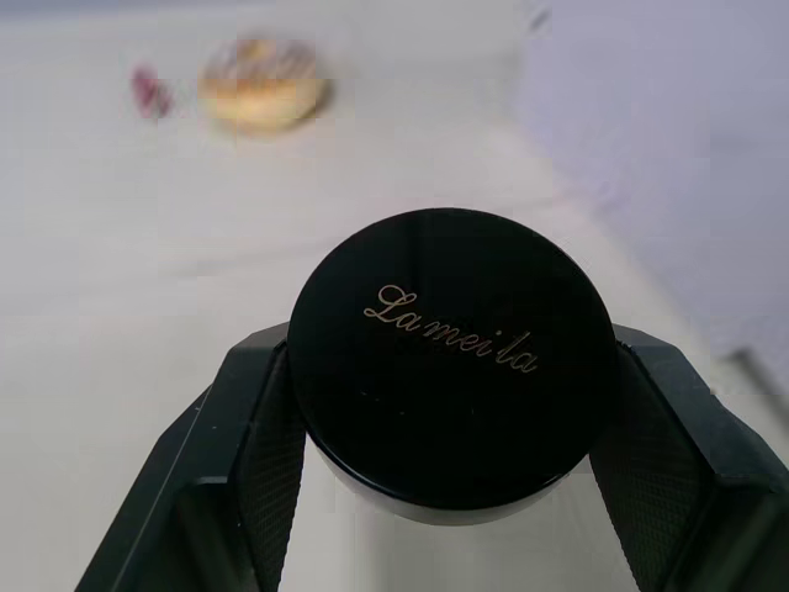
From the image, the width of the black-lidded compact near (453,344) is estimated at 0.049m.
